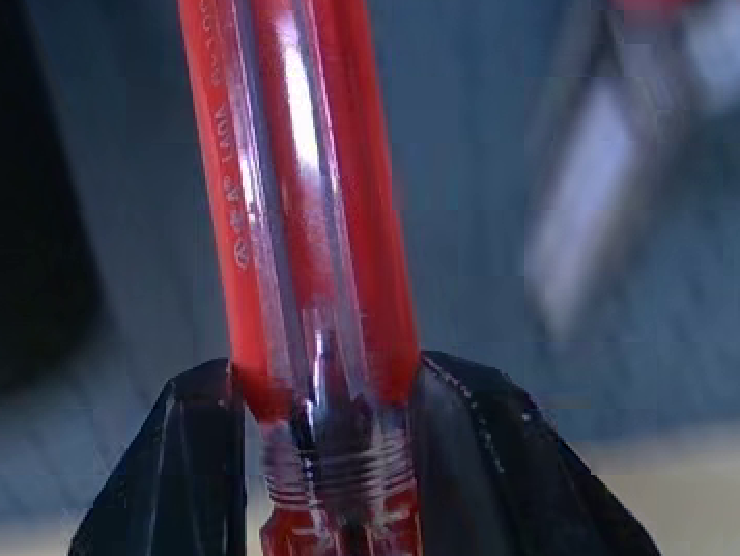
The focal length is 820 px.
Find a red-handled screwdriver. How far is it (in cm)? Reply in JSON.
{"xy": [297, 225], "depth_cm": 9.9}
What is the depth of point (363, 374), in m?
0.10
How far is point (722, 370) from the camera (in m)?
0.29
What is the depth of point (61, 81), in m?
0.21
